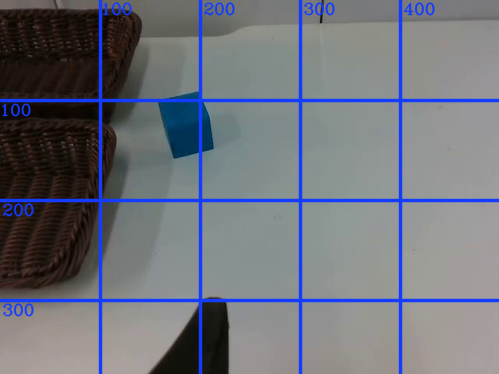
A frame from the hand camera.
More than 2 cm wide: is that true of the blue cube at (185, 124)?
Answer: yes
